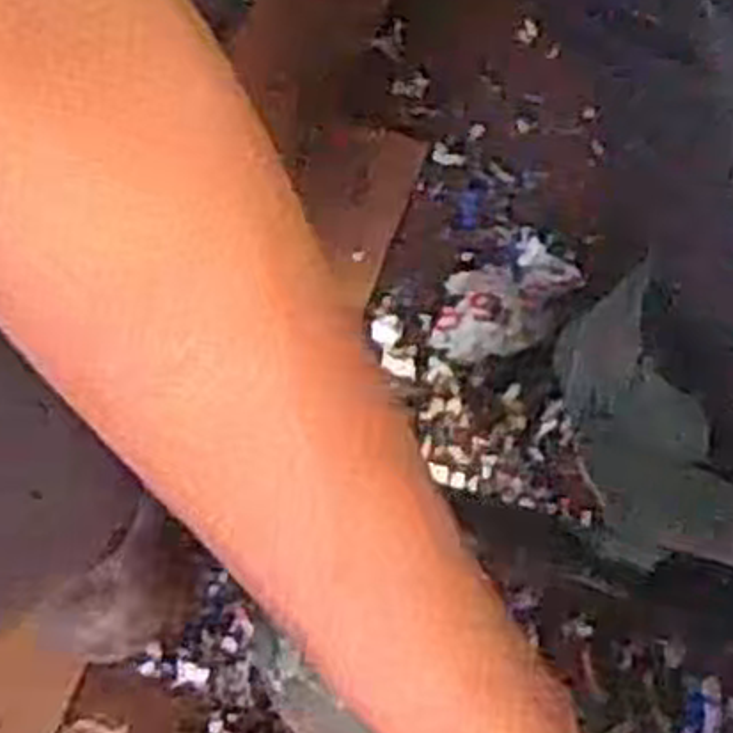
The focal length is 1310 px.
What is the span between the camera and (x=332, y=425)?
35.6 centimetres

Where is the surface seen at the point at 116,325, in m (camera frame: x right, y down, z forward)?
(-0.060, -0.010, 0.316)

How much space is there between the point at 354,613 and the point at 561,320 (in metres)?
0.551

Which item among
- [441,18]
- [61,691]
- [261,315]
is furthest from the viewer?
[441,18]

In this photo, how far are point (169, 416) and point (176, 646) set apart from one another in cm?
55.7

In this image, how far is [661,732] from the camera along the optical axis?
0.527 m

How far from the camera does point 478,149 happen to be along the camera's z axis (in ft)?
3.029

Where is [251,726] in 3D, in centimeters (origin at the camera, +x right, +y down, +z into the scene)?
(-7.1, 21.8, 84.5)

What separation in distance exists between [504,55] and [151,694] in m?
0.489

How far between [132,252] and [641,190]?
0.997 ft

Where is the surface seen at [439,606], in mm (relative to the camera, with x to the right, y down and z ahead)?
(20, 64, 372)

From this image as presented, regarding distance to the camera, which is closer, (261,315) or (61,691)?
(261,315)

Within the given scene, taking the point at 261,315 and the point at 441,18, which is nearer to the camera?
the point at 261,315

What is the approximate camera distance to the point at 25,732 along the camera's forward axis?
846mm

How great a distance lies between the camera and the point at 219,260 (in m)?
0.330

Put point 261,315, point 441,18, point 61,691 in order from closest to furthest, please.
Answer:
point 261,315 < point 61,691 < point 441,18

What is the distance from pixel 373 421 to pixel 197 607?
0.521 meters

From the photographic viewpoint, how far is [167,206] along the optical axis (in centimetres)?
31.9

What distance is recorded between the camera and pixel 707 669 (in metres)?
0.517

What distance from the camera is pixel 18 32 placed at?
0.287 metres

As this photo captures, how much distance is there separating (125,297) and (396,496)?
0.101 m

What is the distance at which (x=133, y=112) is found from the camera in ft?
1.023
